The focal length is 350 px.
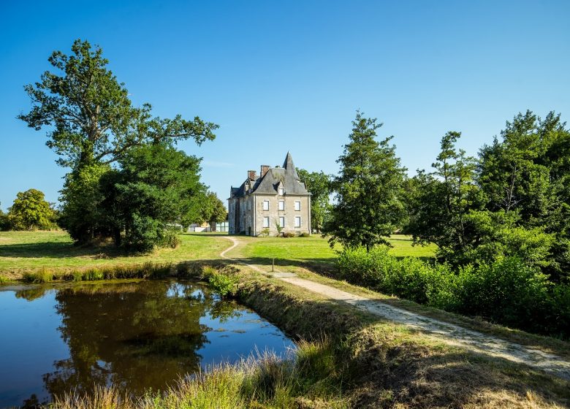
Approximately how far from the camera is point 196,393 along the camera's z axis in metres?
5.71

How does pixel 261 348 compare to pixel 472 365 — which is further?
pixel 261 348

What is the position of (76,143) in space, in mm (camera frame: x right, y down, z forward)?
(-17640, -5159, 29609)

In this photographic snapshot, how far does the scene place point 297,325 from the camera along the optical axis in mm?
11008

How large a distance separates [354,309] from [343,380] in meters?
3.16

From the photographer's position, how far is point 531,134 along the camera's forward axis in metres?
19.7

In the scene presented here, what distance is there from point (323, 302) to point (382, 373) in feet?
14.6

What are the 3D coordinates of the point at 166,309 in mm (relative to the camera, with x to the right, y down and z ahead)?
(-4742, 4213, 14070)

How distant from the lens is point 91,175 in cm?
2761

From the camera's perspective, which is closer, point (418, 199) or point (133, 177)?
point (418, 199)

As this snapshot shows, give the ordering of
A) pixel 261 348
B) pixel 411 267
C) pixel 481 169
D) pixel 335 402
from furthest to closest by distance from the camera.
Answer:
pixel 481 169 → pixel 411 267 → pixel 261 348 → pixel 335 402

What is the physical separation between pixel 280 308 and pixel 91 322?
257 inches

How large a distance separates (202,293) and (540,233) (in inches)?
636

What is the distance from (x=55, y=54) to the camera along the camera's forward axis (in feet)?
91.3

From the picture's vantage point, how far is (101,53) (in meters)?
28.8

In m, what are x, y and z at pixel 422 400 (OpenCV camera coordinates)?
(2.16, 3.07, 5.48)

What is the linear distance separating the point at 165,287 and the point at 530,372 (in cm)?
1677

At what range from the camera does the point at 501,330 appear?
26.3 feet

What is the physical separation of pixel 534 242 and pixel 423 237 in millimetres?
4486

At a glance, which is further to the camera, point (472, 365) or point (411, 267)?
point (411, 267)

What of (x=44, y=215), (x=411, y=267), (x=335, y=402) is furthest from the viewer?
(x=44, y=215)

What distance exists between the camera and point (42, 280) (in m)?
19.4

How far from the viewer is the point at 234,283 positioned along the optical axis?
1672 centimetres
